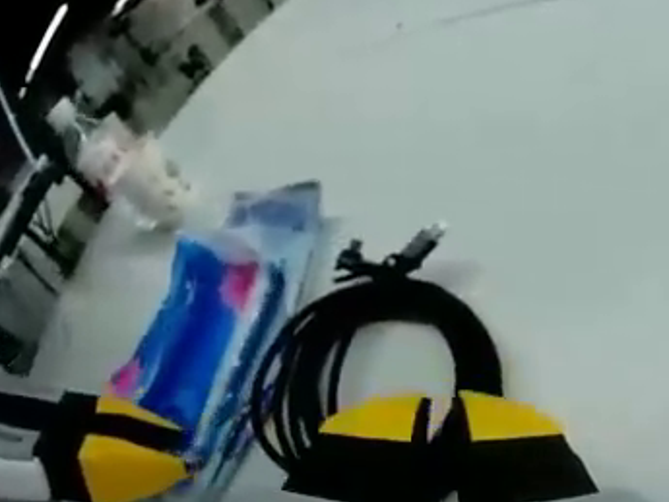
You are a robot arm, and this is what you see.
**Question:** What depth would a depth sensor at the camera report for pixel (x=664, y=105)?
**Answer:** Approx. 16.2 centimetres.

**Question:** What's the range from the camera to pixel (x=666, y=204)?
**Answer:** Approx. 13.8 centimetres.

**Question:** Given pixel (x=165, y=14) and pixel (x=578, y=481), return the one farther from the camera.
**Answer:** Pixel (x=165, y=14).

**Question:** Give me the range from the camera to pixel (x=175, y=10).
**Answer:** Approx. 391.3 centimetres.

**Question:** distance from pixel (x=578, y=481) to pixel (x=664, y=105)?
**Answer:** Approx. 21.2 centimetres.

